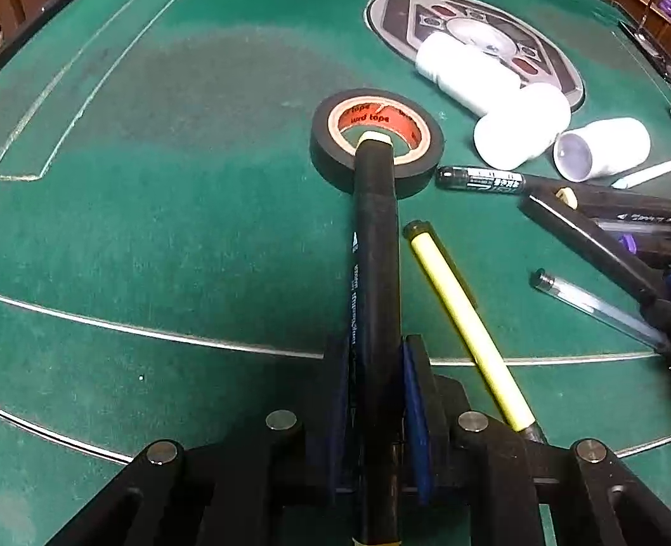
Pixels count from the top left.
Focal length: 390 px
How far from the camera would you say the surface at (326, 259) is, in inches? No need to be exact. 6 inches.
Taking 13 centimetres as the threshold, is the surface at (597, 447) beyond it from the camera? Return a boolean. False
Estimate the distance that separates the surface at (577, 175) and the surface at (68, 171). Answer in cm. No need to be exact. 27 centimetres.
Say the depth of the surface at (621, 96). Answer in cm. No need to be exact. 26 centimetres.
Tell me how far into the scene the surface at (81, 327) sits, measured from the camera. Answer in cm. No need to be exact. 12 centimetres.
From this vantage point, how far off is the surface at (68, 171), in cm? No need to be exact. 16 centimetres.
